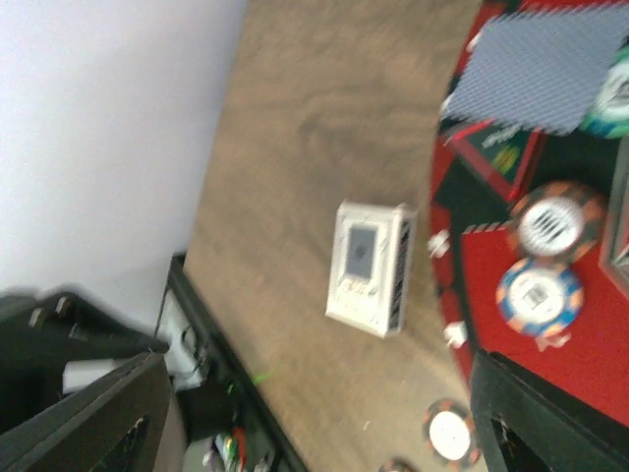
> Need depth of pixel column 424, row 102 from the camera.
About 0.277 metres
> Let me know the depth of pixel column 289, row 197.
About 0.405 metres
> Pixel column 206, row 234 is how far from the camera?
About 0.563 metres
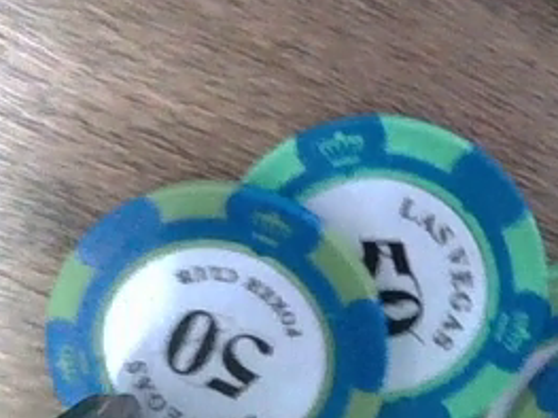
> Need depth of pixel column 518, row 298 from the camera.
About 0.094 metres
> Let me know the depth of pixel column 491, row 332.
About 0.095 metres
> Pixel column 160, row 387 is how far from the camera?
About 0.097 metres
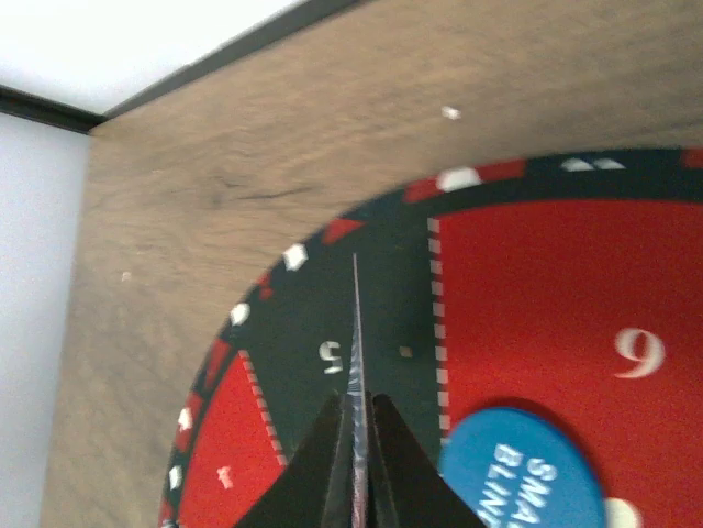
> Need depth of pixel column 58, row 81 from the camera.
About 0.459 metres
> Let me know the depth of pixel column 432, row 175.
About 0.162 metres
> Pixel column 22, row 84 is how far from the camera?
About 0.496 metres
